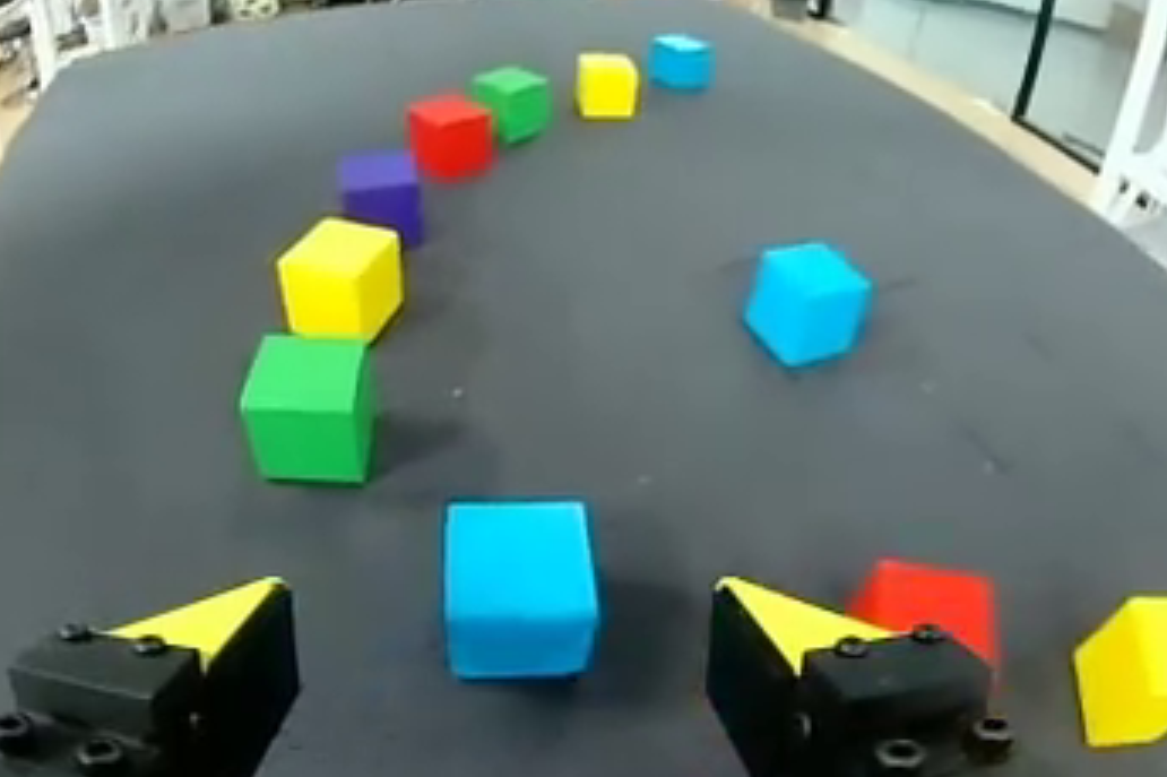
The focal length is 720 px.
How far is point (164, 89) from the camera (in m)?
0.44
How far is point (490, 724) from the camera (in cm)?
13.9
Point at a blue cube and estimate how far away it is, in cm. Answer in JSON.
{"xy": [524, 612], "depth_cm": 13.1}
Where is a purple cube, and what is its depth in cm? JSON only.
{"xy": [381, 188], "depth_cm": 26.6}
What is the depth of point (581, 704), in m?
0.14
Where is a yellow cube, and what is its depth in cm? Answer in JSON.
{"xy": [344, 266], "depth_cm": 22.0}
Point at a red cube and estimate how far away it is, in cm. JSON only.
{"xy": [900, 598], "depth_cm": 13.2}
